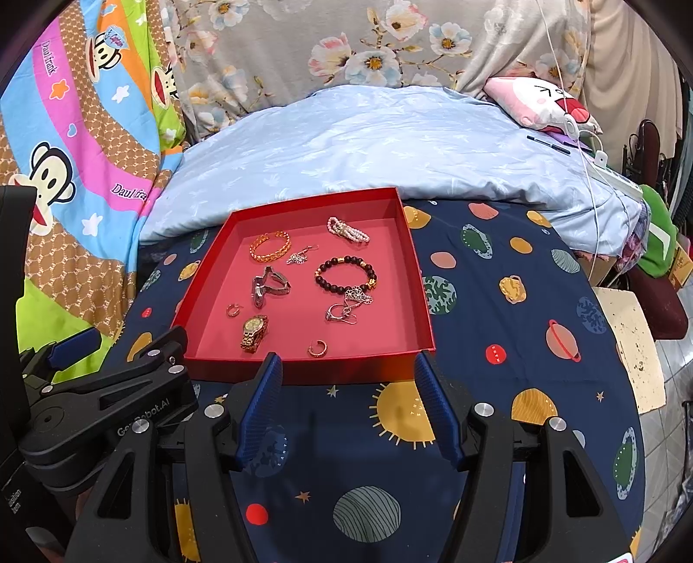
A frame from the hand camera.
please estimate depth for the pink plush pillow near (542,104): 530 millimetres
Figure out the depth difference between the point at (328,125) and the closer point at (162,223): 231 millimetres
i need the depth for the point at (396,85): 845 millimetres
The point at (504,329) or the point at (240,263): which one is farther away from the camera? the point at (240,263)
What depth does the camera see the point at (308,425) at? 198 millimetres
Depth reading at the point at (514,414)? 173 millimetres
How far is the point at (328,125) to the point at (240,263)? 529 millimetres
